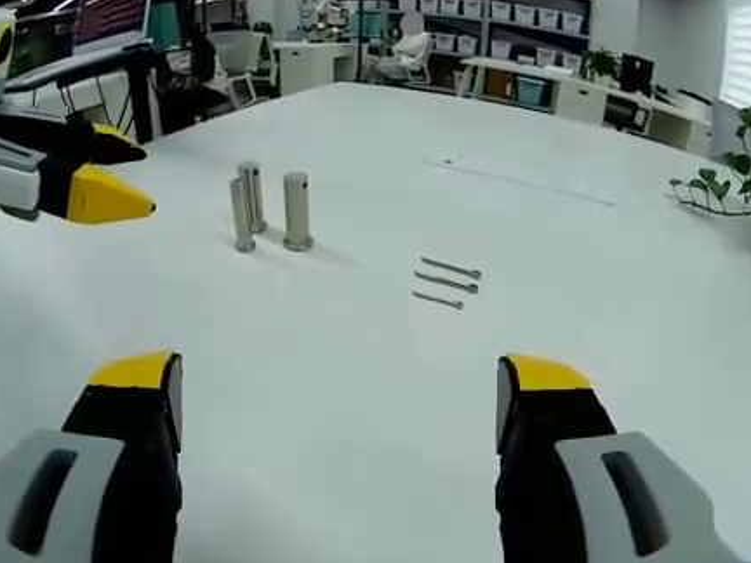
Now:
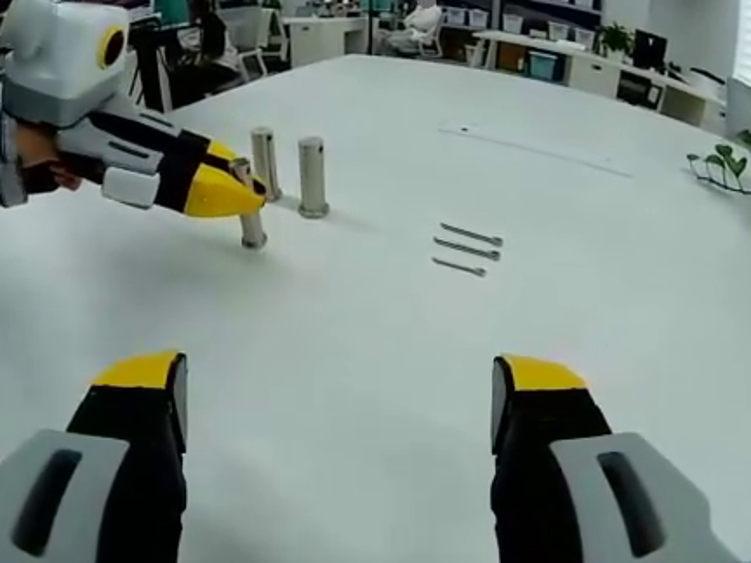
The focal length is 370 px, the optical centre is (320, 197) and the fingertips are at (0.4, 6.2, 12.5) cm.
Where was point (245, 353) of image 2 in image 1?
[234, 376]
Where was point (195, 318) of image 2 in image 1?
[185, 340]
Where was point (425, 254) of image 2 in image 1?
[405, 288]
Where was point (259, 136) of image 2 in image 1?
[246, 170]
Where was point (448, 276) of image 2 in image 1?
[428, 309]
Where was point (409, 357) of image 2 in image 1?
[389, 385]
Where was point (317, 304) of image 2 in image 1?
[302, 334]
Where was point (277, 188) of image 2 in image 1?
[262, 220]
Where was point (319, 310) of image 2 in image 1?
[302, 339]
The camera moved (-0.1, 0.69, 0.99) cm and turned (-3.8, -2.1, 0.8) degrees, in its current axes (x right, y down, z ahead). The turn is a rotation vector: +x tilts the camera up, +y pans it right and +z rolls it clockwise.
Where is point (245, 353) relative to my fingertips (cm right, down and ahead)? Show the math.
Same point in image 1: (234, 376)
Lens distortion: too large to triangulate
Estimated depth ≈ 18.6 cm
Right of the camera ≈ -4.0 cm
Down from the camera ≈ 8.5 cm
Offset = (right, down, depth) - fingertips = (-4.0, 8.5, 18.6) - (0.4, 6.2, 12.5) = (-4.4, 2.3, 6.1) cm
Would the fingertips close on that exact spot? no
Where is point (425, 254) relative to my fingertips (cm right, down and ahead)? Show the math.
Same point in image 1: (405, 288)
Lens distortion: small
Without the rotation = (405, 288) rotated by (3.8, 2.1, -0.8) degrees = (419, 262)
Parallax in y = 262 - 254 = 8 px, too small to triangulate
Estimated depth ≈ 25.7 cm
Right of the camera ≈ 7.6 cm
Down from the camera ≈ 4.1 cm
Offset = (right, down, depth) - fingertips = (7.6, 4.1, 25.7) - (0.4, 6.2, 12.5) = (7.2, -2.1, 13.2) cm
Would the fingertips close on that exact spot? no
